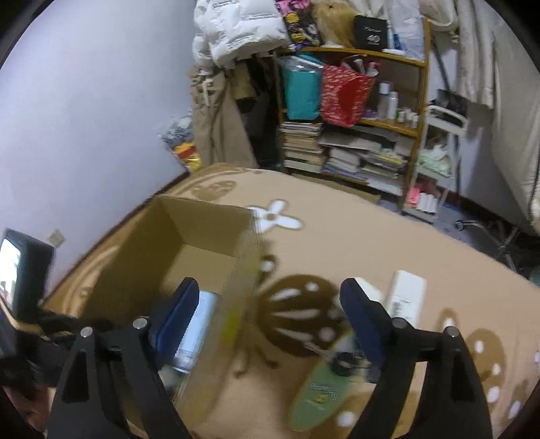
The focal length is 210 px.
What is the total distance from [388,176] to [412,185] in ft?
0.447

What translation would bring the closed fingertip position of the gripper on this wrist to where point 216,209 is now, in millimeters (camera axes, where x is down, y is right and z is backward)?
(-54, -61, -103)

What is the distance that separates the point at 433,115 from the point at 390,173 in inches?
15.07

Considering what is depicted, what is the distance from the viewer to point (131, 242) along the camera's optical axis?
20.9 centimetres

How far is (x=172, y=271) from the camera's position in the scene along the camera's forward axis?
0.289m

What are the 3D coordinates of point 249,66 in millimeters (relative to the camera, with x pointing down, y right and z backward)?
(-803, -99, -836)

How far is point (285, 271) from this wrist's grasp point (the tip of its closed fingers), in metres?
0.159

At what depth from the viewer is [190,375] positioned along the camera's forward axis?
0.372 feet

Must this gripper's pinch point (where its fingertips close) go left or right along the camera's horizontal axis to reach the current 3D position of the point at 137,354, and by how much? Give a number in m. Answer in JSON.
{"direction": "left", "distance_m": 0.047}

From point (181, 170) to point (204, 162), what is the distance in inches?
10.36

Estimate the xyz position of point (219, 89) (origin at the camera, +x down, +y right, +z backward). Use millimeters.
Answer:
(-642, -233, -821)

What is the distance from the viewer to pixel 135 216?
1082mm

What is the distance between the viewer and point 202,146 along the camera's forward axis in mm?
1019

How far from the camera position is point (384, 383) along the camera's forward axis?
4.2 cm

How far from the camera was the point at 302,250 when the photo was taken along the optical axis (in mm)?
307

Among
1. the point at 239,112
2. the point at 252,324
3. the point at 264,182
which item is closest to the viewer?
the point at 252,324

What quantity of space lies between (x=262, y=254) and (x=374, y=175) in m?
0.873

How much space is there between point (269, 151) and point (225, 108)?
1.187 ft

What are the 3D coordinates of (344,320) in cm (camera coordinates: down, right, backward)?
(11.8, 9.3, -22.6)

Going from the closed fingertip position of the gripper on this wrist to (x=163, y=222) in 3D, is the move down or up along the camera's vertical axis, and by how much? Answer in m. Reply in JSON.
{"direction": "up", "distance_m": 0.039}

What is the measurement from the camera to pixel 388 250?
292 mm

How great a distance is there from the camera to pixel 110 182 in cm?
88.0

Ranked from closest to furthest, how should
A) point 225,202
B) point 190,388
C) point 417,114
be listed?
point 190,388, point 225,202, point 417,114

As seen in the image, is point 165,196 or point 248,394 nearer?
point 248,394

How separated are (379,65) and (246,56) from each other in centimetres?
54.3

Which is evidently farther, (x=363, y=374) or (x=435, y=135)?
(x=435, y=135)

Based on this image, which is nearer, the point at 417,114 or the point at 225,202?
the point at 225,202
